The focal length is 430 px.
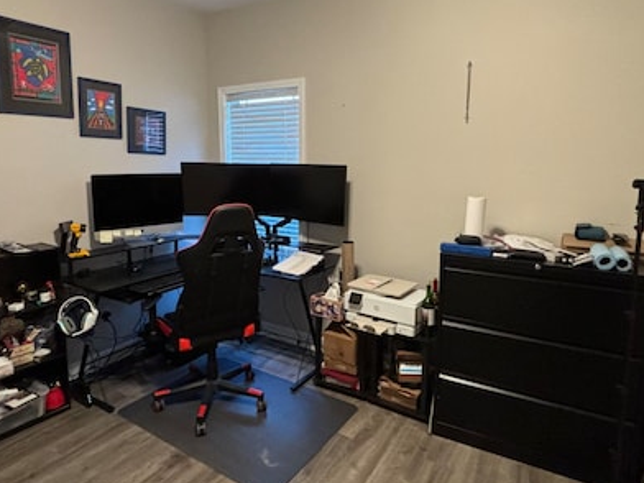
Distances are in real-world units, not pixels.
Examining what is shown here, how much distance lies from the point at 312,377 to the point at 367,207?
1.23 metres

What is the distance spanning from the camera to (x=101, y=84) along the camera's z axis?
9.17 feet

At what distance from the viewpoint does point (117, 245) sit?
9.54ft

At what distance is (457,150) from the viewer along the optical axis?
267 centimetres

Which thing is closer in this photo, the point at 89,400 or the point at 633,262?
the point at 633,262

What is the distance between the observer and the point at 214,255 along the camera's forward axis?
7.38 feet

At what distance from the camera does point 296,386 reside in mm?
2878

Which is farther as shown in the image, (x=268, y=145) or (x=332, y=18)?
(x=268, y=145)

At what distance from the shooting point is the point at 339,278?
3.18 metres

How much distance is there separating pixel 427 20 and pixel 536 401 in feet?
7.34

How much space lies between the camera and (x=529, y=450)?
224 cm

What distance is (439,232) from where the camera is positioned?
280cm

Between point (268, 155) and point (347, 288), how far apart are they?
4.49 feet

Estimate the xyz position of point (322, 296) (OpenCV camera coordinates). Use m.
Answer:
(0.00, 0.35, 2.81)

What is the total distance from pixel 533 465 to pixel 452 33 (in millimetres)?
2410

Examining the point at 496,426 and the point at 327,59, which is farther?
the point at 327,59

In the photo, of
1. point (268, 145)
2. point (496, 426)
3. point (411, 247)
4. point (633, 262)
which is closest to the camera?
point (633, 262)

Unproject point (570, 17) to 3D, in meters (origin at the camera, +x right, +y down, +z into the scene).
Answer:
(1.31, -1.19, 2.26)

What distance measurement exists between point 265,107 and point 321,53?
25.8 inches

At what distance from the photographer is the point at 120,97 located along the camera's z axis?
294cm

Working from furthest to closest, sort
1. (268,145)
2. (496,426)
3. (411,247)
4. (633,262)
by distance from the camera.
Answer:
(268,145) → (411,247) → (496,426) → (633,262)

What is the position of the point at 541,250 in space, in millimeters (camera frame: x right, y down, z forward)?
(1105, 38, 2228)

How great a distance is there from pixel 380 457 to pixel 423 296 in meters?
0.92
